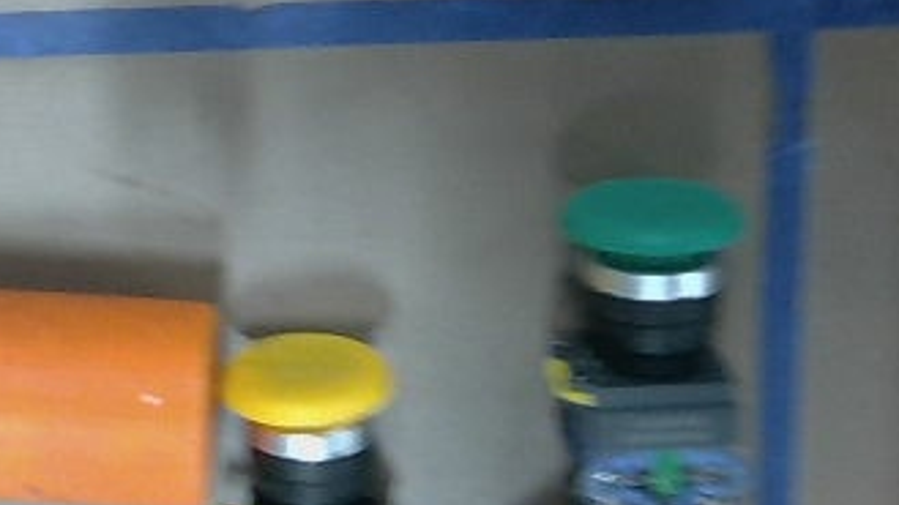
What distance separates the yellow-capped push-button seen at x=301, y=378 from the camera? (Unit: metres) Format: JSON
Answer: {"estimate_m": 0.276}
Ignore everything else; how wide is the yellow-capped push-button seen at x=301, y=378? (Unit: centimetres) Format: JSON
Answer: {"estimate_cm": 3.6}
